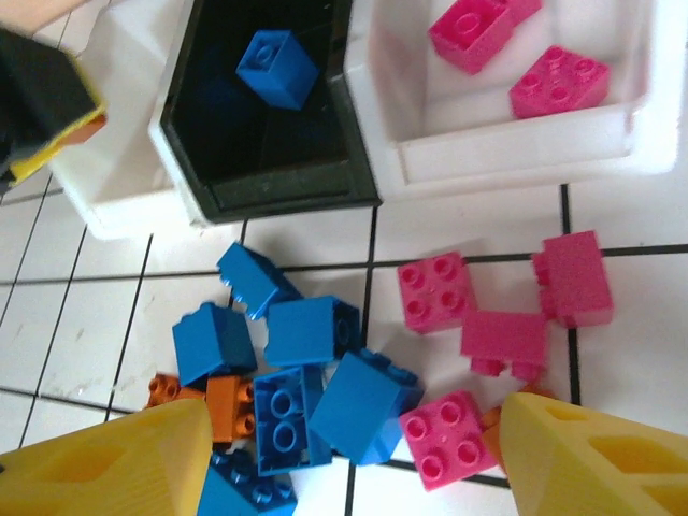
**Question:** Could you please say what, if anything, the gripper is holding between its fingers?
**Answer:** Nothing is clearly held

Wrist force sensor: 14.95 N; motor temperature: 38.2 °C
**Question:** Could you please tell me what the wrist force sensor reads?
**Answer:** The wrist force sensor reads 14.95 N.

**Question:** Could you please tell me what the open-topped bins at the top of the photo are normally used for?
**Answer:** They are normally used for storing or sorting small items.

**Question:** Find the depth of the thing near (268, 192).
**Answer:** It's about 24.3cm away.

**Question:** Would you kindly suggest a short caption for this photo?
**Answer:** Sorting colourful toy bricks into bins

